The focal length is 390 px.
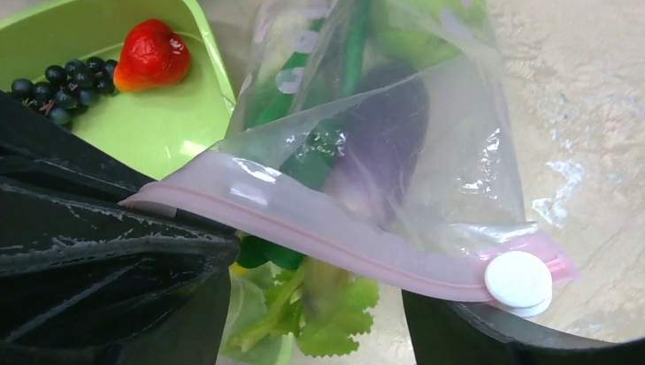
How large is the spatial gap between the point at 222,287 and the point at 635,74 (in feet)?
1.296

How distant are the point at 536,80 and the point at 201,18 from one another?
29.5 centimetres

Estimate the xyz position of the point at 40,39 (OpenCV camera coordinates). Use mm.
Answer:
(-263, -134, 349)

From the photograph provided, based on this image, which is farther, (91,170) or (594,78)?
(594,78)

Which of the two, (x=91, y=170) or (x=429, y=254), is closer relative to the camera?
(x=91, y=170)

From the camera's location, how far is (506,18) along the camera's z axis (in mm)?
351

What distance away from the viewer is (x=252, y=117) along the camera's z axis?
20.7cm

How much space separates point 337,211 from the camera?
9.7 centimetres

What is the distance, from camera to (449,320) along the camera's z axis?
9.0 cm

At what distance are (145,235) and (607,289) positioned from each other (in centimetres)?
38.7

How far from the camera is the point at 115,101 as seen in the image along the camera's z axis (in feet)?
1.259

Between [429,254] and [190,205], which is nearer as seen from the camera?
[190,205]

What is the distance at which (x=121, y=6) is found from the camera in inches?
13.07

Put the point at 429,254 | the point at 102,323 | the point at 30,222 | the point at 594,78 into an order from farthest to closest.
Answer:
the point at 594,78 > the point at 429,254 > the point at 102,323 > the point at 30,222

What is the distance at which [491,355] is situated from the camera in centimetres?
6.9

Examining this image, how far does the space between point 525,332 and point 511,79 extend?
324mm

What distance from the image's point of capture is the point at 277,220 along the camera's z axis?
0.288ft

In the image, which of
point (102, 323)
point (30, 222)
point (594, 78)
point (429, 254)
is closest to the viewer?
point (30, 222)

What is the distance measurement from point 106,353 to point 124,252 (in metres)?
0.024

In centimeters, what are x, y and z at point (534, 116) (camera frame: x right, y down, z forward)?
(19.1, -6.0, 34.5)

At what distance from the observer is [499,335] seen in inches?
3.02

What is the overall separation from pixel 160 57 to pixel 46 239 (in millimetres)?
311

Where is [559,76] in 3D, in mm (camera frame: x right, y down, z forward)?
(213, -96, 344)
